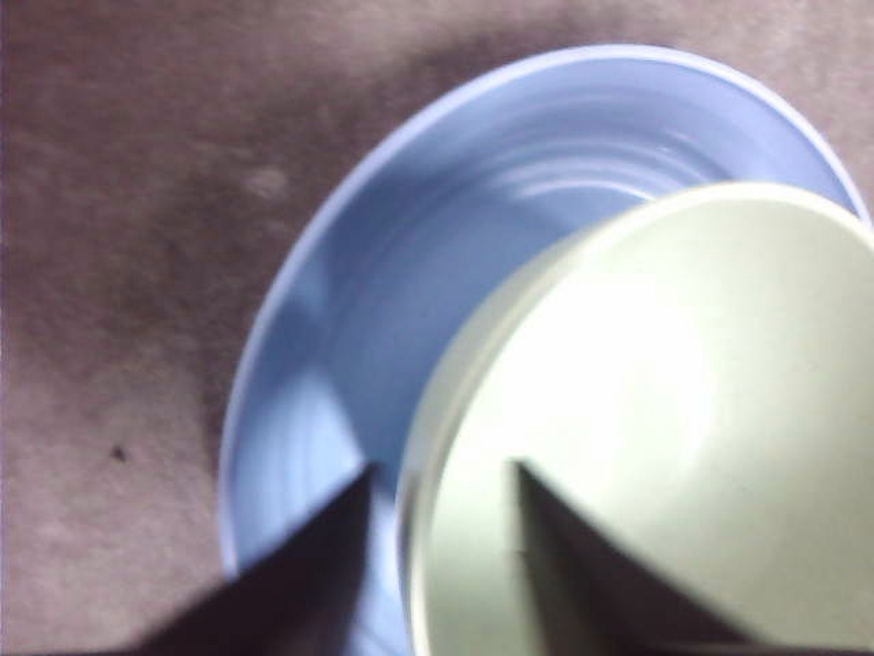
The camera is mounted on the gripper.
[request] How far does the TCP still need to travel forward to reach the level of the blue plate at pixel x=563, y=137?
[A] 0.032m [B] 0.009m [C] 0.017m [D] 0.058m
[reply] D
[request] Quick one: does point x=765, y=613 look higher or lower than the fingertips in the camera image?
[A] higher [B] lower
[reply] B
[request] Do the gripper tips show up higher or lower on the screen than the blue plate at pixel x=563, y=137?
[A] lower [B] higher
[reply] A
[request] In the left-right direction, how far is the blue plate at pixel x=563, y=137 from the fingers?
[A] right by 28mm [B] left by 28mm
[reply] A
